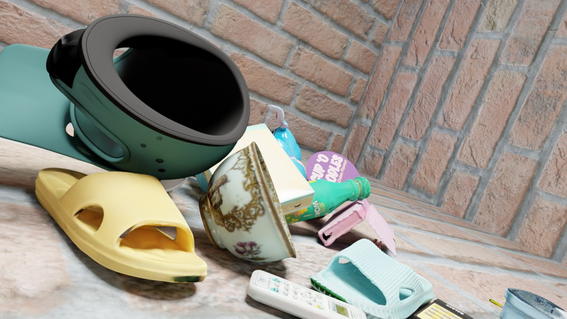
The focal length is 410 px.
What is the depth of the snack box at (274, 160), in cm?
69.0
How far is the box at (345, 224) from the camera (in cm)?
81.7
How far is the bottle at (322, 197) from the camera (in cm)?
74.7
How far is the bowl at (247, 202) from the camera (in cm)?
52.7
